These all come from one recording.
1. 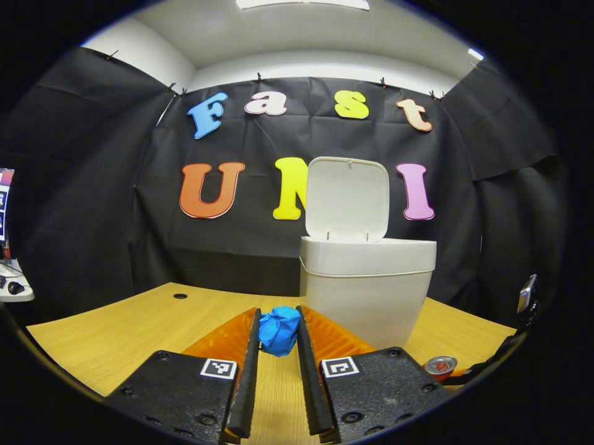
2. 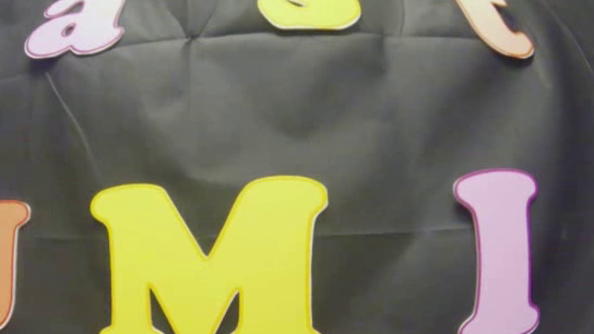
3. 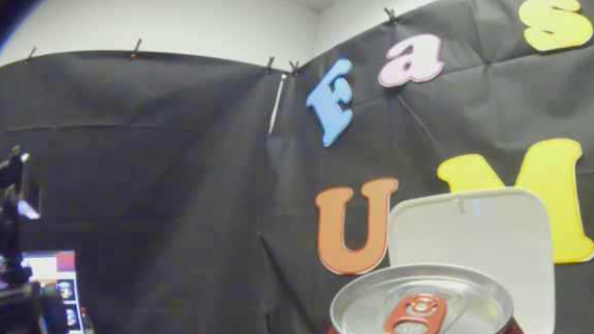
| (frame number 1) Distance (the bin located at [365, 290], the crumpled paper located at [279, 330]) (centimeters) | 12.3 |
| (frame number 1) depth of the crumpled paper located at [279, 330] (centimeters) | 11.4 |
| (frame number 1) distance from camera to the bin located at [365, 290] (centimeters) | 19.9 |
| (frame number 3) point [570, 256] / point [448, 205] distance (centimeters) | 40.0 |
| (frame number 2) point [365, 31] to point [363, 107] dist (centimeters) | 17.1 |
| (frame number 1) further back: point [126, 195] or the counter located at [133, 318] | point [126, 195] |
